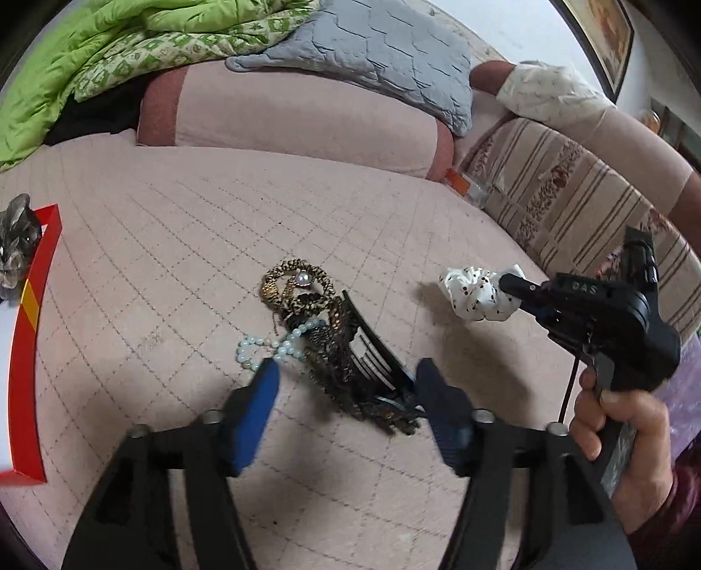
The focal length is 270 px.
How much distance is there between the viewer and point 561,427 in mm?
60

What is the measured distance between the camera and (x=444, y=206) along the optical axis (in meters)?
0.538

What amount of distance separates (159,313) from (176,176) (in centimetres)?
24.3

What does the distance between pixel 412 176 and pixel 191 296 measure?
63.2 cm

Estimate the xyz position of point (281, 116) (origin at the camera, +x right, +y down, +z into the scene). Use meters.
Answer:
(-0.134, -0.356, 0.447)

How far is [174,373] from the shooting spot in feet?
0.454

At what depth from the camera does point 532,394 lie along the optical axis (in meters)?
0.226

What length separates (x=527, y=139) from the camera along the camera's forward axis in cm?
51.5

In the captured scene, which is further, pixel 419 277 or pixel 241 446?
pixel 419 277

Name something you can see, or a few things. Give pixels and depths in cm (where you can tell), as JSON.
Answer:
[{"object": "leopard-print scrunchie", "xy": [298, 285], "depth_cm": 23.0}, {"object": "pink quilted bed", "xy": [167, 246], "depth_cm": 20.6}, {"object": "white dotted scrunchie", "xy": [473, 294], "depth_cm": 23.6}, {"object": "red box", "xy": [31, 351]}, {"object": "pale bead bracelet", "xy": [272, 347]}]

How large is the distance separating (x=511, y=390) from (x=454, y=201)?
509 millimetres

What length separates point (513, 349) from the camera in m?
0.269

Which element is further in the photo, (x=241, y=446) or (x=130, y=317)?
(x=130, y=317)

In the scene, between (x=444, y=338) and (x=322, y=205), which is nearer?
(x=444, y=338)

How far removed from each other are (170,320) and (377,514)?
0.608 ft

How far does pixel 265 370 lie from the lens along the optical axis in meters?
0.103

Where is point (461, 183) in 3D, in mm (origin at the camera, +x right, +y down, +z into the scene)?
(311, -300, 653)

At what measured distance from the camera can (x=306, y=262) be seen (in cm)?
23.3
